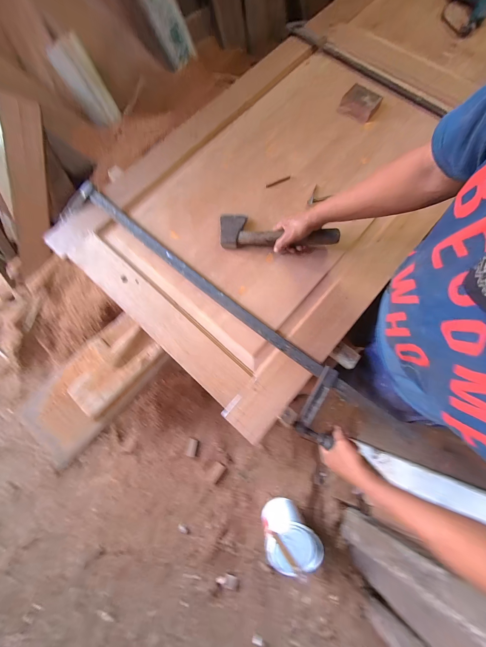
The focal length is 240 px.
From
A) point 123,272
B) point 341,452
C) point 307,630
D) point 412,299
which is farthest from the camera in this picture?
point 307,630

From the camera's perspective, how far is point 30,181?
36.27 inches

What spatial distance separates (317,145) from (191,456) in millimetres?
1384

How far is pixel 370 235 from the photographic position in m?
0.668

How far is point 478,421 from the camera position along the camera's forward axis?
0.242 metres

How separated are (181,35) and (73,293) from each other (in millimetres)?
1123

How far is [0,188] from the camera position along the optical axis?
899 mm

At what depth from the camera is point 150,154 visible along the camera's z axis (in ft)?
2.616

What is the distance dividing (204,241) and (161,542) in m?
1.370

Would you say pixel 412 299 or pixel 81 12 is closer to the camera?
pixel 412 299

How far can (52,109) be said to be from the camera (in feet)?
2.713

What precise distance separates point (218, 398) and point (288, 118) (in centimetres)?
89.9

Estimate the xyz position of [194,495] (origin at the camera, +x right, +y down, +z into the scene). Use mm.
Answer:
(-237, 836, 1177)

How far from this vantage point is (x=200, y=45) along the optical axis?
1.026 metres

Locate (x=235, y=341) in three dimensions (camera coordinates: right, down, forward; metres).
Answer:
(-0.018, 0.047, 0.617)

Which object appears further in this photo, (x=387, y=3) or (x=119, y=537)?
(x=119, y=537)

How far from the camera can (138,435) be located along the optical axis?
1.225 m

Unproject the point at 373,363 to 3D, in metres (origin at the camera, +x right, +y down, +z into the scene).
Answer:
(0.338, 0.103, 0.625)

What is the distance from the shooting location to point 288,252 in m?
0.657

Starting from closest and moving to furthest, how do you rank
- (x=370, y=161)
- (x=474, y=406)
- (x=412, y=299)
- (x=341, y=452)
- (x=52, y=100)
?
(x=474, y=406)
(x=412, y=299)
(x=341, y=452)
(x=370, y=161)
(x=52, y=100)

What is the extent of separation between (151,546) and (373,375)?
1.299m

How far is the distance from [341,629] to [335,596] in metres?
0.149
